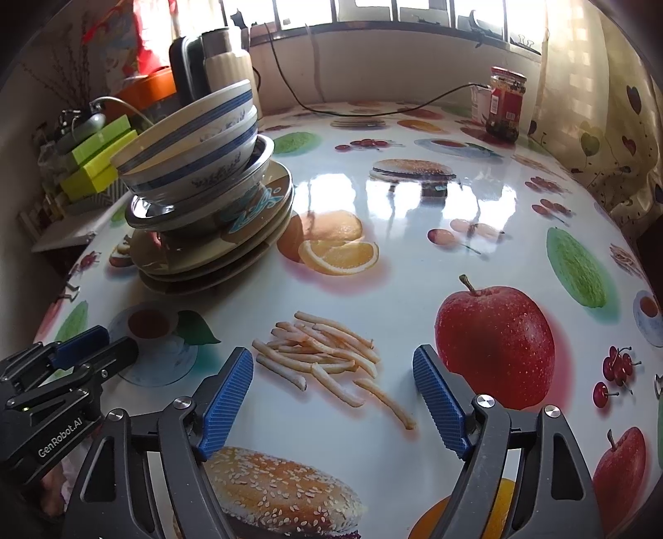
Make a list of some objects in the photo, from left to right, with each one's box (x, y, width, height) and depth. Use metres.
1. white bowl: [110, 80, 143, 95], 0.104 m
2. white bowl: [120, 107, 137, 98], 0.118 m
3. metal bowl: [125, 135, 149, 102], 0.137 m
4. beige plate: [131, 160, 162, 115], 0.153 m
5. beige plate: [139, 206, 152, 89], 0.150 m
6. beige plate: [150, 189, 144, 93], 0.173 m

